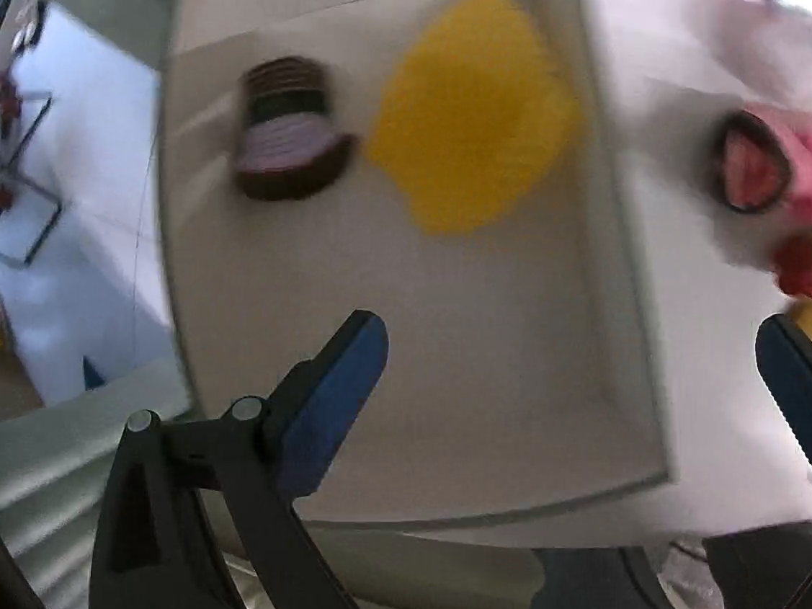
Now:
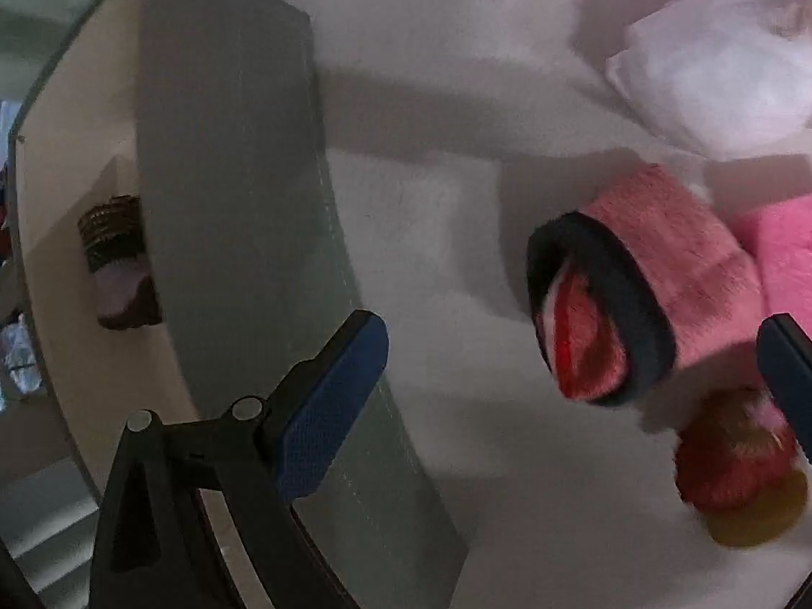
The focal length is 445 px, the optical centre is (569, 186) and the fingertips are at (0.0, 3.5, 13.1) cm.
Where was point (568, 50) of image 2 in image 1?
[709, 36]
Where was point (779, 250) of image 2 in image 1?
out of view
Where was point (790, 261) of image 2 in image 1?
out of view
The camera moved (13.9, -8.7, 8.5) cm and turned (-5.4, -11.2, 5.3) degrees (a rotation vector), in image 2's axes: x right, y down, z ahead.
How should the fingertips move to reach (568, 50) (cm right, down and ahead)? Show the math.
In image 1: (709, 36)
Lens distortion: too large to triangulate
Estimated depth ≈ 16.5 cm
Right of the camera ≈ 0.0 cm
Down from the camera ≈ -5.2 cm
From the fingertips = (right, down, depth) − fingertips = (0.0, -5.2, 16.5) − (0.0, 3.5, 13.1) = (0.0, -8.7, 3.4) cm
Between the fingers? no
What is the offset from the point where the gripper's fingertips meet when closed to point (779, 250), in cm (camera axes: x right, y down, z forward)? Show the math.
In image 1: out of view, so can't triangulate
Estimated depth ≈ 13.9 cm
Right of the camera ≈ 7.2 cm
Down from the camera ≈ 2.2 cm
From the fingertips = (right, down, depth) − fingertips = (7.2, 2.2, 13.9) − (0.0, 3.5, 13.1) = (7.2, -1.3, 0.8) cm
Between the fingers? no
